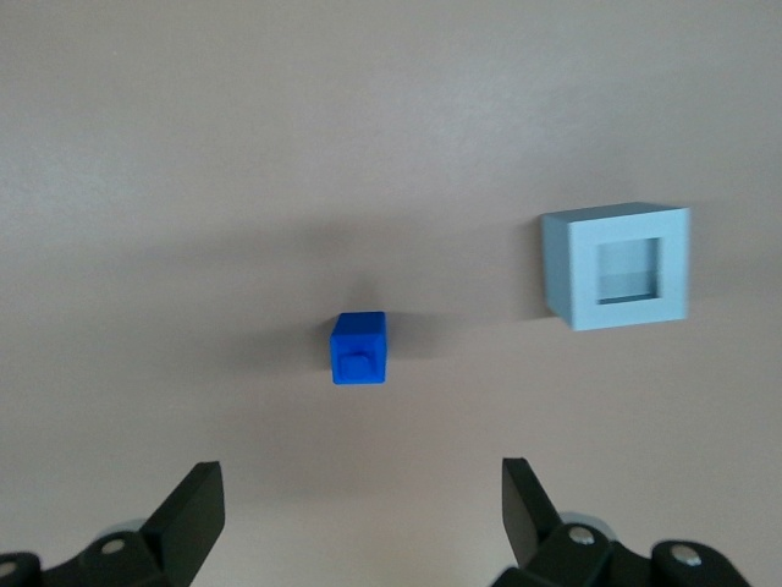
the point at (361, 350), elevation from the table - 69mm.
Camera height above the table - 447mm.
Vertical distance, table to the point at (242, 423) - 0mm.
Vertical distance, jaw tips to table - 309mm.
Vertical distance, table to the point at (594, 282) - 77mm.
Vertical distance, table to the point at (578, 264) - 76mm.
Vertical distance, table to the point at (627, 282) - 64mm.
